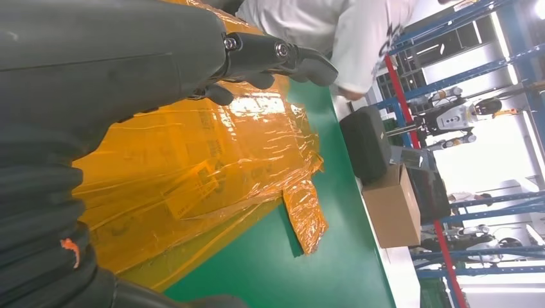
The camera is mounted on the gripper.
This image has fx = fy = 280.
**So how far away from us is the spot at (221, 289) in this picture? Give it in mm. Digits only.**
306

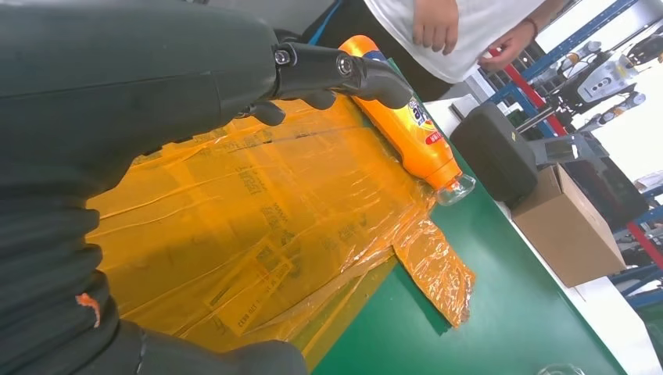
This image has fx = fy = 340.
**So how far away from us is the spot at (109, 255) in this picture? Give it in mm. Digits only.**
198

